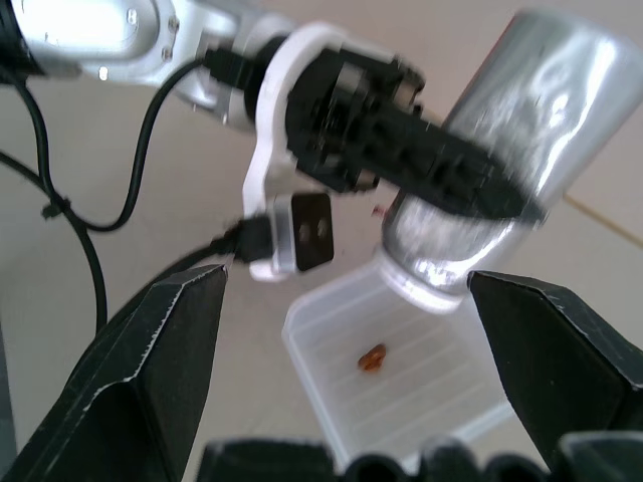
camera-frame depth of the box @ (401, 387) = 23.0cm.
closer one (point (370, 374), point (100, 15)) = Point (100, 15).
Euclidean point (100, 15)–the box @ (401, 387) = 23.9cm.
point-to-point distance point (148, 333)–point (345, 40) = 14.3cm.
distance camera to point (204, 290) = 8.5cm.
